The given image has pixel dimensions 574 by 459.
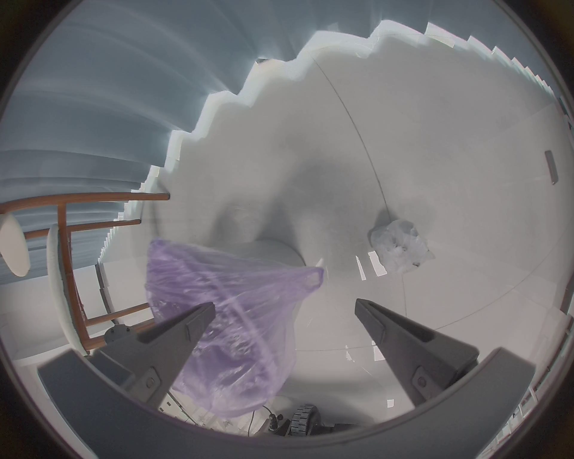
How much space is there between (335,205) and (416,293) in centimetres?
26.3

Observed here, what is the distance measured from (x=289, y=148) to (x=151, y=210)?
659mm

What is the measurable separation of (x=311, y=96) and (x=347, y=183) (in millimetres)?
220

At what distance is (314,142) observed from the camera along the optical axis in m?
0.295

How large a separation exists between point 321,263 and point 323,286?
2.18 inches

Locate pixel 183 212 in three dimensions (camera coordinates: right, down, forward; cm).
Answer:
(-34.6, -6.1, 46.5)

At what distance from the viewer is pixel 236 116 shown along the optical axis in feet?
1.148

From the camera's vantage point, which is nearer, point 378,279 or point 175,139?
point 378,279

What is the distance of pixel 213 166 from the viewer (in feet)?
1.298

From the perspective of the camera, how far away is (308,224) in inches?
12.75

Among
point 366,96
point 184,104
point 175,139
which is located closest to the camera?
point 366,96

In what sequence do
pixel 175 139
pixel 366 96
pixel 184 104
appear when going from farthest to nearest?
1. pixel 175 139
2. pixel 184 104
3. pixel 366 96

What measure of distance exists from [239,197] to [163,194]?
0.344 m

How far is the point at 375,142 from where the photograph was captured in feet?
0.830

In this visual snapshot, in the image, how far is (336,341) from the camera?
0.327 m

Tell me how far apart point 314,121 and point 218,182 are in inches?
11.40

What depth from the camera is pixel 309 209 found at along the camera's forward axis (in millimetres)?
319

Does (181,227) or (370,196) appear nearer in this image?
(370,196)

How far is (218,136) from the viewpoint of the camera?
0.379 m

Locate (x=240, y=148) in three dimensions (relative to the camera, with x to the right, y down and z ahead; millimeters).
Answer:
(-115, -210, 357)

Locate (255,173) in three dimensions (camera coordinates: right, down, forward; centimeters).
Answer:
(-7.2, -13.5, 35.2)

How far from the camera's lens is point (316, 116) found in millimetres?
284

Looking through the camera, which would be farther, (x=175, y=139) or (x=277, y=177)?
(x=175, y=139)
